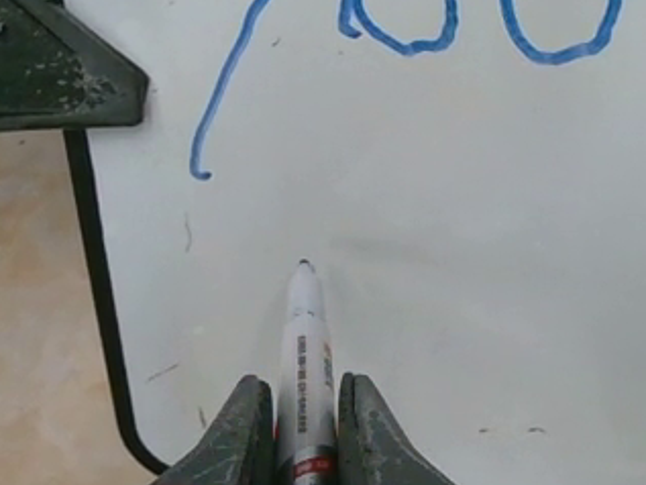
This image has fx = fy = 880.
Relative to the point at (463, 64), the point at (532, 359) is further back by 3.5 centimeters.
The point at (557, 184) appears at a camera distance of 20.3 centimeters.
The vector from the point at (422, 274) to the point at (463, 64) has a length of 5.5 centimeters.
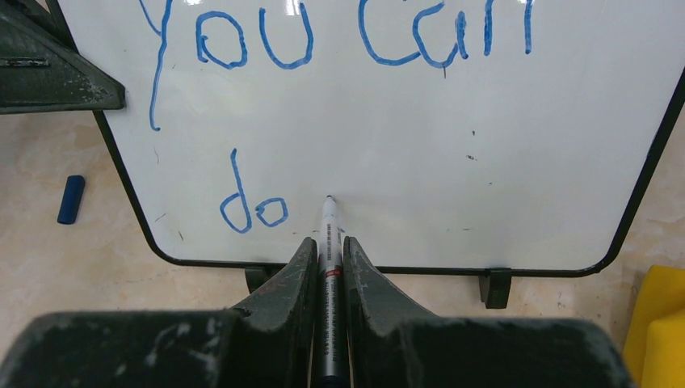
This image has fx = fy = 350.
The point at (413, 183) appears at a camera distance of 20.1 centimeters.
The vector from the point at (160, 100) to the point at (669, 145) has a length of 37.4 centimeters.
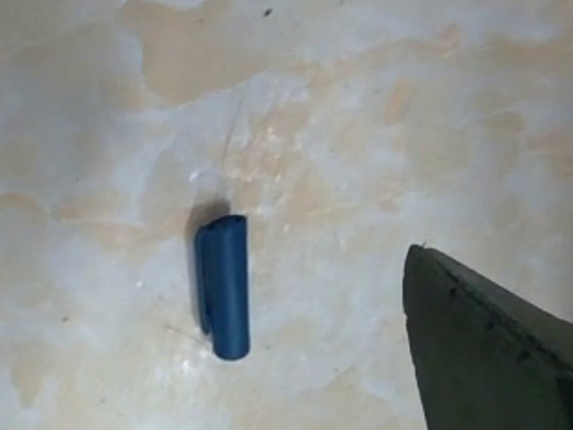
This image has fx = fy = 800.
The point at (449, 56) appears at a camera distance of 24.4 centimeters.
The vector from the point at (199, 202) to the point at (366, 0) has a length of 7.4 centimeters.
